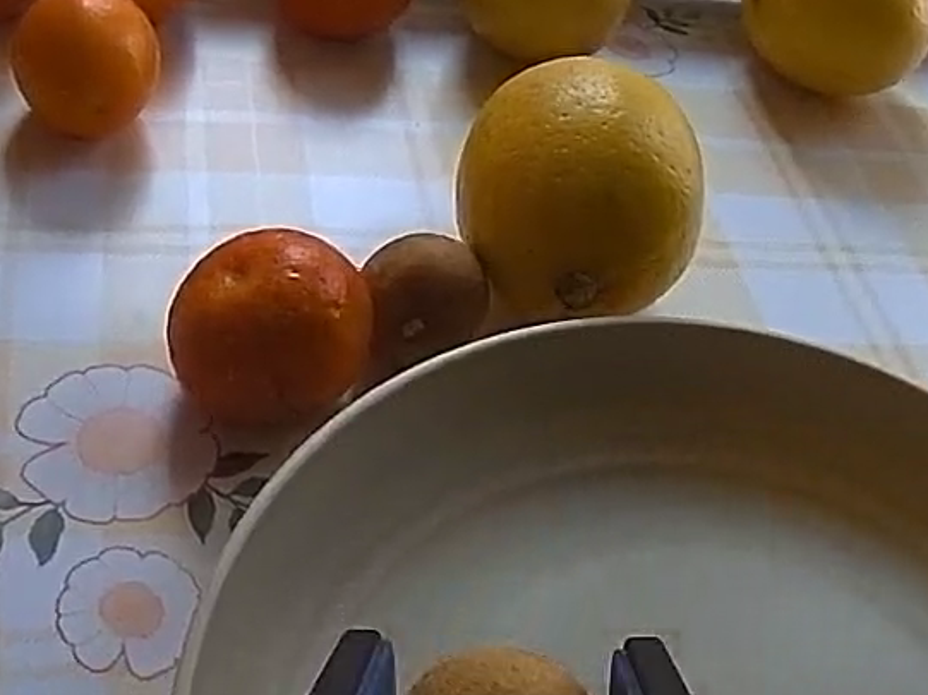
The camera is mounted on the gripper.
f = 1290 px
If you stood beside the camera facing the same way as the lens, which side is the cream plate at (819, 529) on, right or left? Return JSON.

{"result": "right"}

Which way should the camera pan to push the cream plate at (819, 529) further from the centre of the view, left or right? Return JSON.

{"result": "left"}

